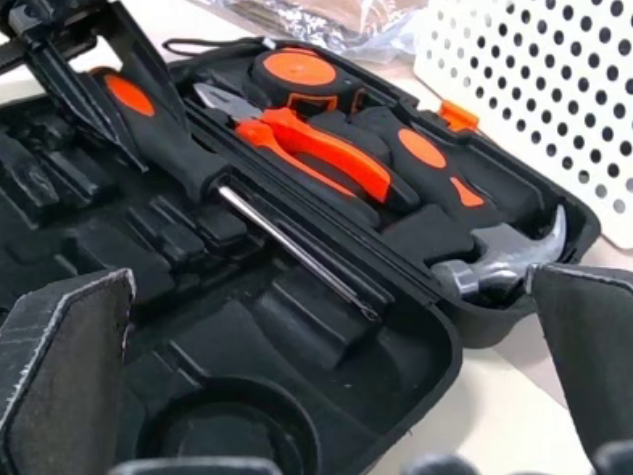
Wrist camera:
- range to pixel <5, 253>: 25.6 cm
- dist pixel <363, 472> to the hammer at <506, 260>: 13.0 cm
- distance from pixel <153, 363> to pixel <5, 253>: 8.5 cm
- pixel <363, 472> compared to pixel <197, 243>, nearer: Pixel <363, 472>
- pixel <55, 216> / pixel <554, 18> distance: 29.4 cm
- deeper object, pixel <326, 210> vs pixel <554, 18>: Pixel <554, 18>
- the hammer at <506, 260> distance from lens: 29.3 cm
- pixel <197, 243> to pixel <326, 210> straight line: 5.8 cm
